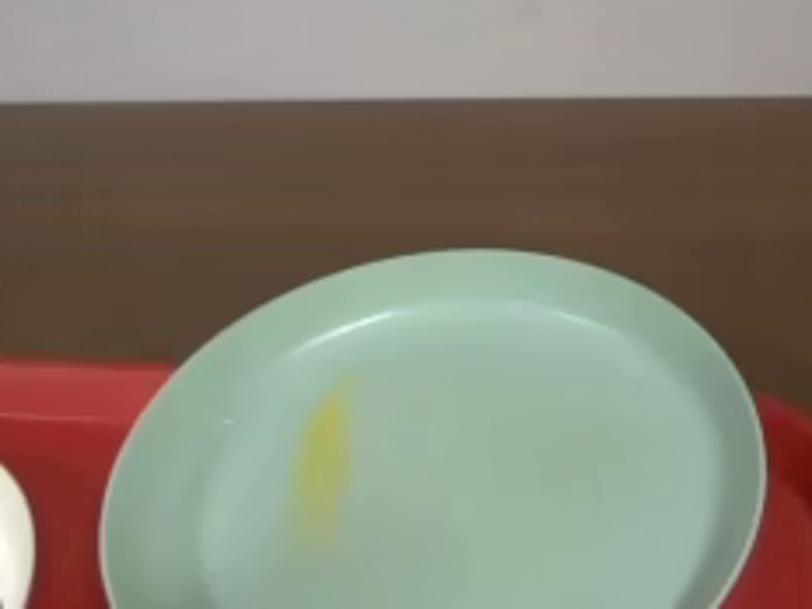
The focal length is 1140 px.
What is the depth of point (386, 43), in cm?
63.3
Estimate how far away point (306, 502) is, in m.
0.34
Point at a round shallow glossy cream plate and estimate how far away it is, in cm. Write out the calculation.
Position in the image: (432, 512)
Edge pixels: (106, 507), (761, 507)
Span in the image = 761 − 106 = 655 px
Physical span ≈ 18.5 cm
Depth = focal length × physical span / span in the image = 1140 × 18.5 / 655 = 32.2 cm
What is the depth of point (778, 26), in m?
0.60
